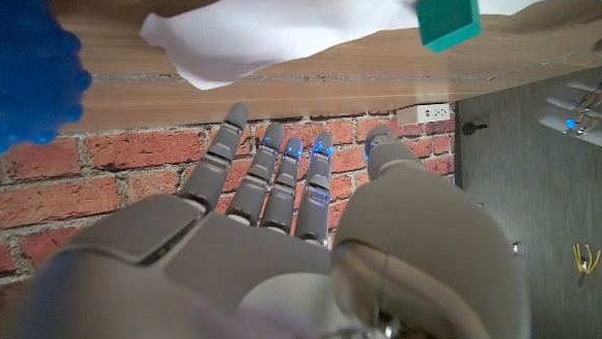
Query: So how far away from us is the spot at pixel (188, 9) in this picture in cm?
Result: Approximately 11.7 centimeters.
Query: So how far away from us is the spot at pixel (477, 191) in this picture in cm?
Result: Approximately 176.6 centimeters.
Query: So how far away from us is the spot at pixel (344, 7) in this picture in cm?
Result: Approximately 13.5 centimeters.
